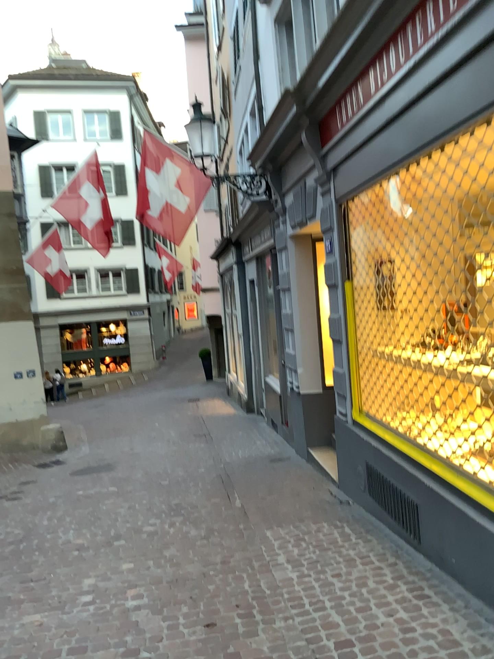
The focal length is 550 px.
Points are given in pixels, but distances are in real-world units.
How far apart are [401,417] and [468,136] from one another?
2.32 metres

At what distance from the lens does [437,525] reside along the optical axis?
11.4 ft

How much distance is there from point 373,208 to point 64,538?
3.96 m

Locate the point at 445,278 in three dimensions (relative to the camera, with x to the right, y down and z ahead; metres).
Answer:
(1.26, -0.28, 3.48)

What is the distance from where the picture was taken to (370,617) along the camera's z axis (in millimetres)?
3072

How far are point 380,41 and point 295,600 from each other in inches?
143

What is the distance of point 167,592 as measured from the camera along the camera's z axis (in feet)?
12.1

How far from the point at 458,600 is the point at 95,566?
8.67ft

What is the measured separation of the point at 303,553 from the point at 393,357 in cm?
169

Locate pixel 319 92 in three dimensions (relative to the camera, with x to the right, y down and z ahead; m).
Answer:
(0.62, -1.94, 4.65)

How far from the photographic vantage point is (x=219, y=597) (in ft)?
11.6

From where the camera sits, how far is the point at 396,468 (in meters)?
4.13

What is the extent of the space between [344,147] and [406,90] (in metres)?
1.11

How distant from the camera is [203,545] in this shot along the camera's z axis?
447cm

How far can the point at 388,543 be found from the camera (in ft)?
13.6

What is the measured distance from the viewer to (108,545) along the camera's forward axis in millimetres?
4680

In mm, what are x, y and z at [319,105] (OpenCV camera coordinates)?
(640, -1895, 4801)

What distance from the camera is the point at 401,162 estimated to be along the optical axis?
3730 millimetres
